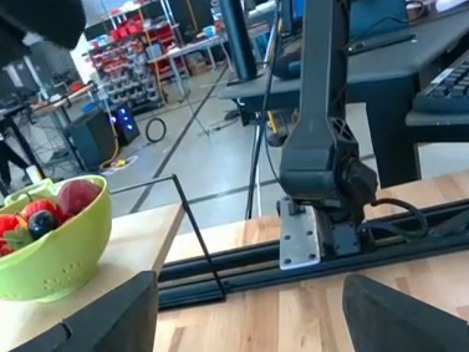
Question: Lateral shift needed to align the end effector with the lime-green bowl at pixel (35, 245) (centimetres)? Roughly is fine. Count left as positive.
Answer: +14

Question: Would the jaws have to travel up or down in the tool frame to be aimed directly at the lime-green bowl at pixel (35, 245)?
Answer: down

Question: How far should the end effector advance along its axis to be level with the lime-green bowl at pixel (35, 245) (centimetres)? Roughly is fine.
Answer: 17

